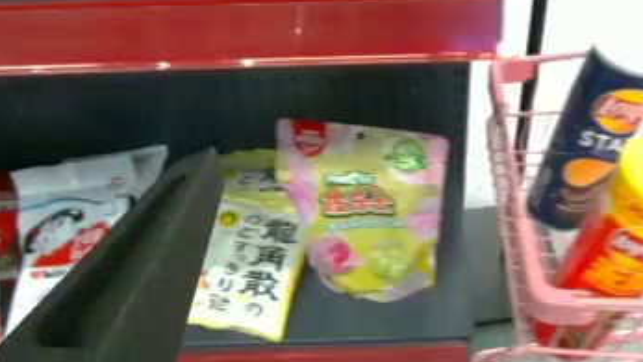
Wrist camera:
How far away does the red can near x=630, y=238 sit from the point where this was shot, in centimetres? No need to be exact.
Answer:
about 38 centimetres
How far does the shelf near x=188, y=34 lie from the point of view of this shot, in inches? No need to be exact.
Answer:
about 15 inches
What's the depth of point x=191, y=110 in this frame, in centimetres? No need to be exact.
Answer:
about 83 centimetres
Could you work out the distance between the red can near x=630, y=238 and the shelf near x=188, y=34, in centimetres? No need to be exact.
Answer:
about 31 centimetres
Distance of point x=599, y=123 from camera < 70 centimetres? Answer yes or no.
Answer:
yes
